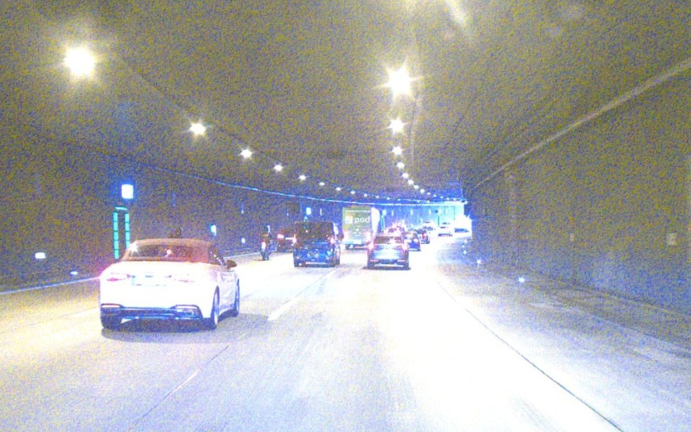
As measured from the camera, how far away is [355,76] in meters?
26.4

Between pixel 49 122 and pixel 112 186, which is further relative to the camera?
pixel 112 186

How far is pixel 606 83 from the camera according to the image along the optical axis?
24.3 m

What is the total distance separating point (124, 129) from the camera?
36.8 meters

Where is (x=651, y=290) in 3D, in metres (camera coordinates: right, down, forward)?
(6.01, 1.39, 20.70)

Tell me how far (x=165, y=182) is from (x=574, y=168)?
28.1m

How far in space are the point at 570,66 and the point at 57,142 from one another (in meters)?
18.3

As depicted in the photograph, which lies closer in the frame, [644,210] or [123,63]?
[644,210]

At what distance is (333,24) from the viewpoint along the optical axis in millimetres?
22529

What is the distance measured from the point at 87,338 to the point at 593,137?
48.7 ft

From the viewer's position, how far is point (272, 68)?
25668 millimetres

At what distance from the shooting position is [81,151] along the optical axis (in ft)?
126

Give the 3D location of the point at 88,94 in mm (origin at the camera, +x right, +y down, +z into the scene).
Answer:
(-6623, -2987, 27745)

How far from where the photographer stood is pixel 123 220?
44.7 metres

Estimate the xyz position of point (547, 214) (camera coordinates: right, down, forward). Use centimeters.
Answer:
(641, -5, 3358)

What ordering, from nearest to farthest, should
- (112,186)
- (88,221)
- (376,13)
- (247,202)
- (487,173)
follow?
(376,13), (88,221), (112,186), (487,173), (247,202)

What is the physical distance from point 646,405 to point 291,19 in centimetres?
1396

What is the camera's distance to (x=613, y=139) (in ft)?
77.7

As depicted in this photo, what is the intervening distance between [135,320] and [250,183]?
5781 centimetres

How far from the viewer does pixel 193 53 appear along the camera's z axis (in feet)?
79.9

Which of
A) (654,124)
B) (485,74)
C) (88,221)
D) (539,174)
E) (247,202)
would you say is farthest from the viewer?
(247,202)

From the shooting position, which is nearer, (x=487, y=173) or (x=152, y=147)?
(x=152, y=147)

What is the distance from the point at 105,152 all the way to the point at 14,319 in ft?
78.4
